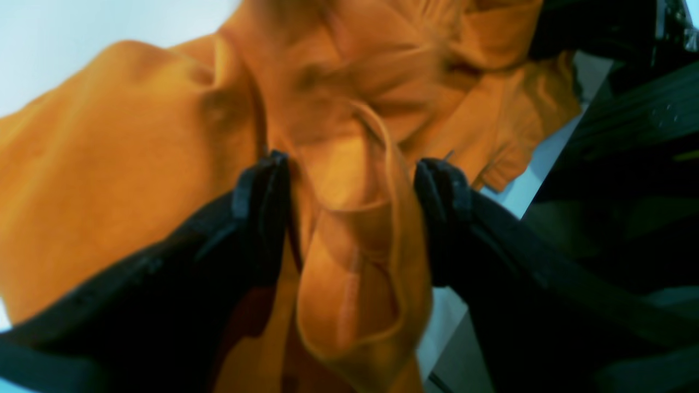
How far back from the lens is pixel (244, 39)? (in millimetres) 136 mm
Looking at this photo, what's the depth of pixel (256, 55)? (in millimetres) 137 mm
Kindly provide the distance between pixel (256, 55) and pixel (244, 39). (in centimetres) 0.9 cm
